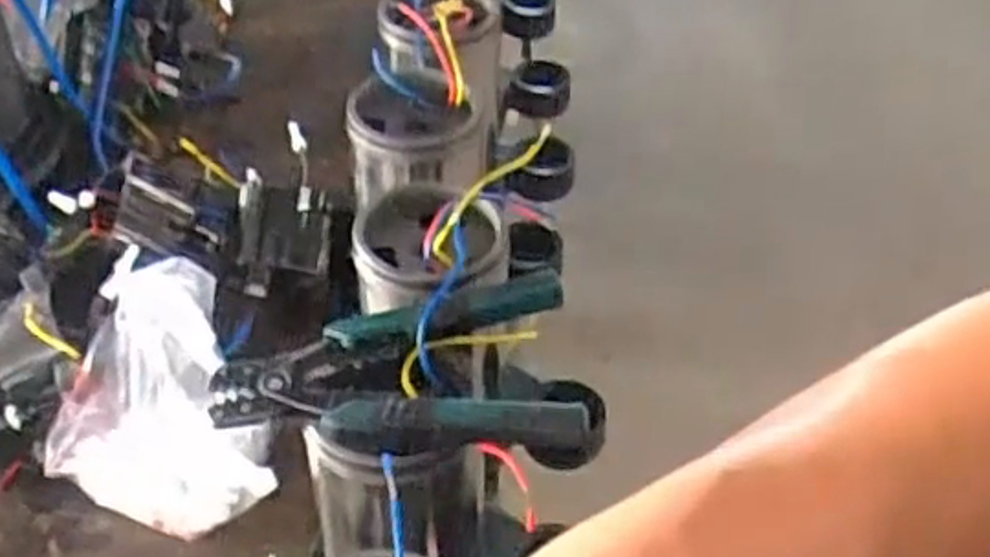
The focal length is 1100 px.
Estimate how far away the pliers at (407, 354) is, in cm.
54.0
